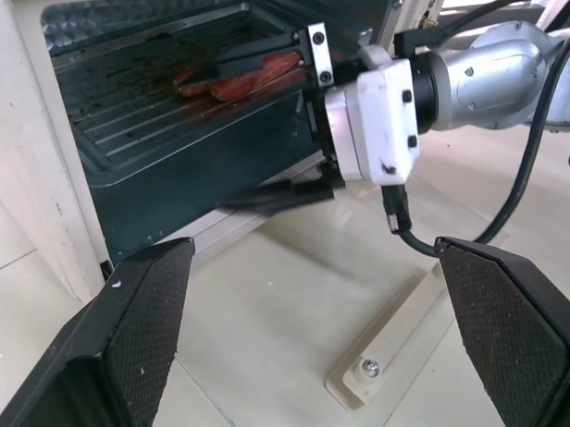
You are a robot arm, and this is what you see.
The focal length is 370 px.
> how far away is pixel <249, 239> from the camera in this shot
~281 millimetres
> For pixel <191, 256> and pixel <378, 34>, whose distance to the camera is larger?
pixel <378, 34>
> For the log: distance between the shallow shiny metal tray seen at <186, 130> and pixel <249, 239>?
~92 millimetres
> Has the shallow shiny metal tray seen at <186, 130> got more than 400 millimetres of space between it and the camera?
no
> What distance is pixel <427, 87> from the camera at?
~205 millimetres
